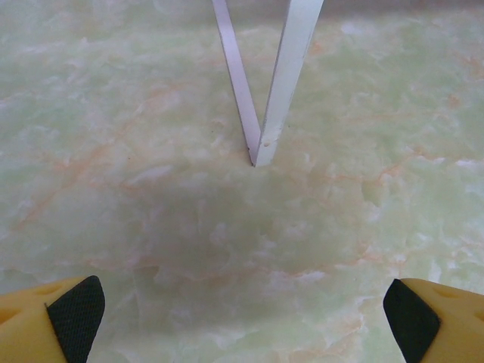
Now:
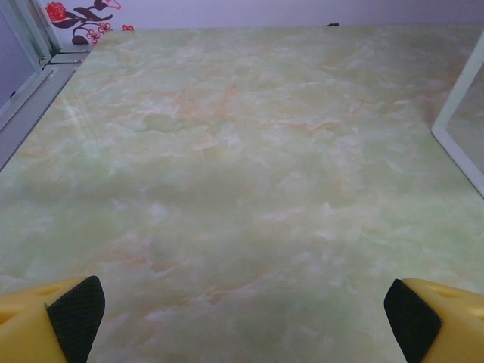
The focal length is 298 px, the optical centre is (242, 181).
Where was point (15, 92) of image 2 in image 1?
out of view
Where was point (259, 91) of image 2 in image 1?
out of view
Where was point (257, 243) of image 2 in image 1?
[14, 71]
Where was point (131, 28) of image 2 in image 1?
out of view
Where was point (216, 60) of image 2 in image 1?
out of view
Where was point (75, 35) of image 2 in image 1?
out of view
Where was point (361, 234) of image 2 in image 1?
[106, 61]
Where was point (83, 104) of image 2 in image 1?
out of view
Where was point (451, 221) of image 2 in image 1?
[185, 49]
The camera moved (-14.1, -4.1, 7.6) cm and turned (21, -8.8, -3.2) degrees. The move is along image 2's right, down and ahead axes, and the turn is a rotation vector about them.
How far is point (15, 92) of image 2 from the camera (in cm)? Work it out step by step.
In image 1: out of view, so can't triangulate
Depth by eye: about 37.1 cm
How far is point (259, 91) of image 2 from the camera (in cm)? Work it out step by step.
In image 1: out of view, so can't triangulate
Depth by eye: about 29.9 cm
